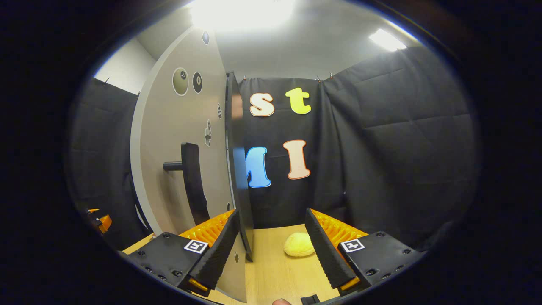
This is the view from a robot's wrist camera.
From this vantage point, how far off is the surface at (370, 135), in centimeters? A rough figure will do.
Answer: 69
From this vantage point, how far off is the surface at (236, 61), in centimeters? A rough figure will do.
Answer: 102
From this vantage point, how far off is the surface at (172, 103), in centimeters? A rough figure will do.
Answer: 14
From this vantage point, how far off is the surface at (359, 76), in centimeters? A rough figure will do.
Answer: 67
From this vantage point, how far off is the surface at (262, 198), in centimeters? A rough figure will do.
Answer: 87
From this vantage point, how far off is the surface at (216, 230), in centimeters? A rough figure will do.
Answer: 9
